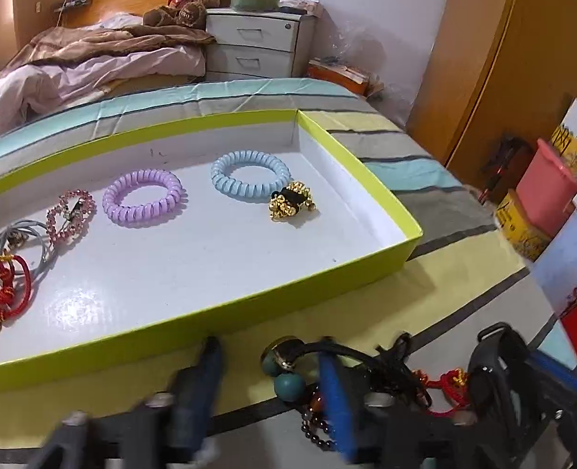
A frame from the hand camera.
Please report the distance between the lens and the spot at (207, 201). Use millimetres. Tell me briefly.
Somewhere near 180 mm.
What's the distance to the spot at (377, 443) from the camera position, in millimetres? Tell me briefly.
I'd say 57 mm.
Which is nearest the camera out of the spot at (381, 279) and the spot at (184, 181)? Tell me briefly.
That's the spot at (381, 279).
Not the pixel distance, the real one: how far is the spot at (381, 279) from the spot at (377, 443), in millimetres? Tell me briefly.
Around 111 mm, point to point.
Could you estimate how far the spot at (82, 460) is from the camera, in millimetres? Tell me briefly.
Somewhere near 40 mm.
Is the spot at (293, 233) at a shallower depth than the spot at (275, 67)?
yes
